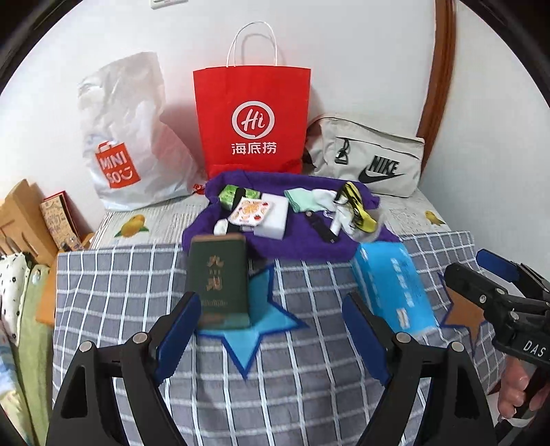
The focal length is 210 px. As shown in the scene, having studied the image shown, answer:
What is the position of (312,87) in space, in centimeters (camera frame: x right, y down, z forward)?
(10.7, -39.5, 44.1)

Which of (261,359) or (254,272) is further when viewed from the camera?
(254,272)

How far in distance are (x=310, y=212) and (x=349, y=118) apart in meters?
0.249

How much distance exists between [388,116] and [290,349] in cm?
69.9

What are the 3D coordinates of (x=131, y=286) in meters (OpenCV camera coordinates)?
(-0.227, 0.079, 0.283)

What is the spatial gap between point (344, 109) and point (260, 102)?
29.0 cm

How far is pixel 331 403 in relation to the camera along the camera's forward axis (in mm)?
194

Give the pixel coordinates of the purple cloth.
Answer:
[302, 240]

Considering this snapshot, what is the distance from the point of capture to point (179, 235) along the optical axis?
0.373 meters

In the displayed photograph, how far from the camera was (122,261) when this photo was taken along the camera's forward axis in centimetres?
30.0

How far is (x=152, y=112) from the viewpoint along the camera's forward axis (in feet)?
0.900

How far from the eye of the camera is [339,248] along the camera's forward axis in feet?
1.059

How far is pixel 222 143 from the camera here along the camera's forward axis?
0.413 m

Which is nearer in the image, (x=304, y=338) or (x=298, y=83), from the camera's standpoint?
(x=304, y=338)

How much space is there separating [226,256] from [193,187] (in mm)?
263

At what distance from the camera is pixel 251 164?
0.456m

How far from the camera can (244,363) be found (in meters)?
0.231
